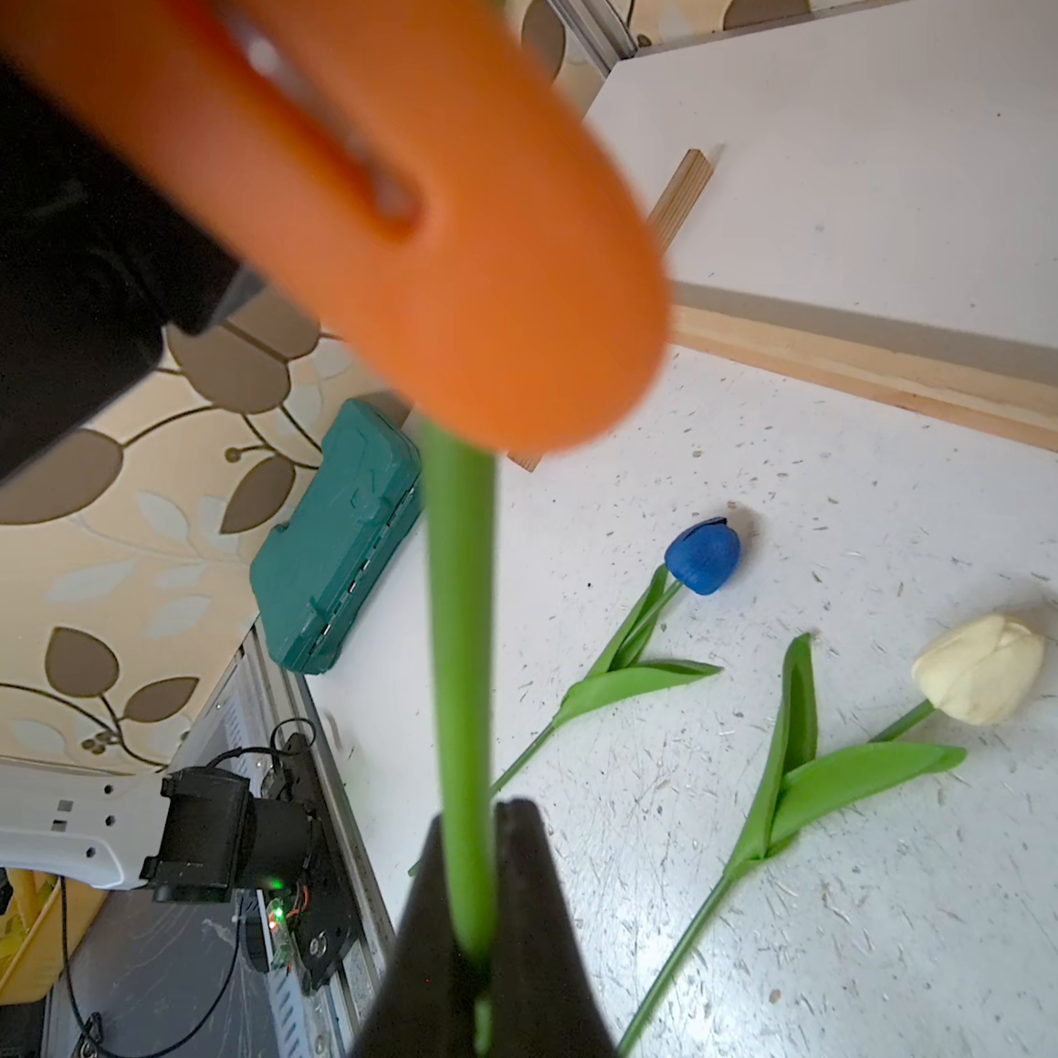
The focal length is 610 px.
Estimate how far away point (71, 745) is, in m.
0.753
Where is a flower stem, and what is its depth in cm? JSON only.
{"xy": [919, 713], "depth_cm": 25.5}
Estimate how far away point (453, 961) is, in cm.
7.1
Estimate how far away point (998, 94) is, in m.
0.340
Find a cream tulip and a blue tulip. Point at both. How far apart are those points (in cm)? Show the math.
Cream tulip: pixel (974, 672), depth ≈ 23.4 cm
Blue tulip: pixel (707, 549), depth ≈ 33.5 cm
Difference across the image ≈ 7.3 cm
Depth difference = 33.5 - 23.4 = 10.1 cm
Distance = sqrt(difference across the image^2 + depth difference^2) = sqrt(7.3^2 + 10.1^2) = 12.5 cm
